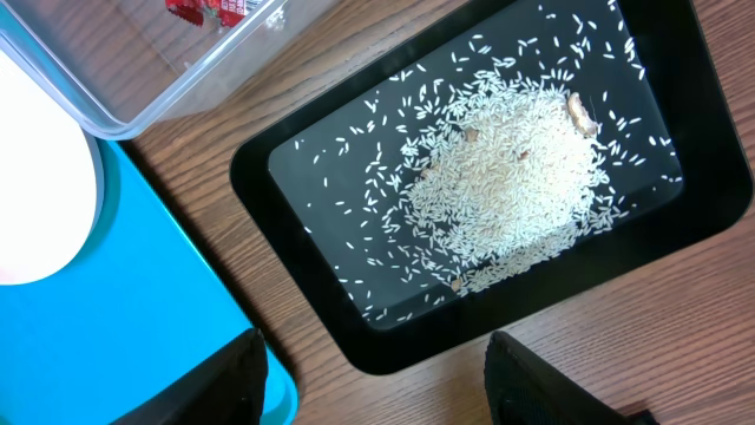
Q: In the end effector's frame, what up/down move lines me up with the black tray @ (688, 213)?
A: 0.036 m down
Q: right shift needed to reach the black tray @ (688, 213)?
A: yes
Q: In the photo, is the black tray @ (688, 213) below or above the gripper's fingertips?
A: above
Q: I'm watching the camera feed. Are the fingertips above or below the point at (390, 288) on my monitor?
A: below
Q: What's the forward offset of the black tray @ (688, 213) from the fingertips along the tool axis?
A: 0.162 m
